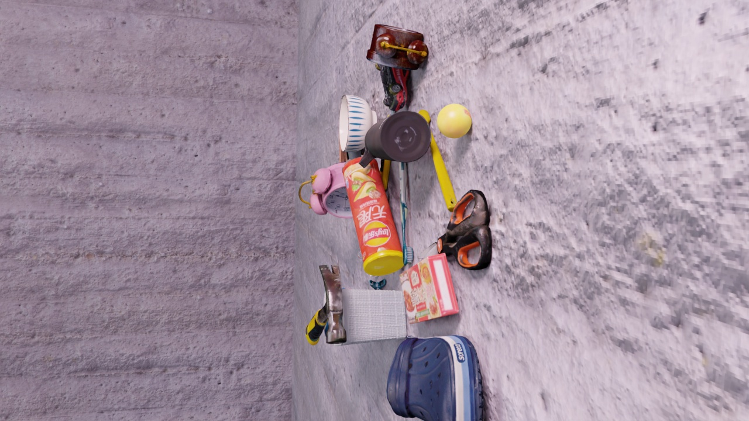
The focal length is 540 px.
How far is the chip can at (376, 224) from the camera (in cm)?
93.5
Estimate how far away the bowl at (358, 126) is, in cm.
110.5
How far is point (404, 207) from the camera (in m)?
0.858
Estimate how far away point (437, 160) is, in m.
0.720
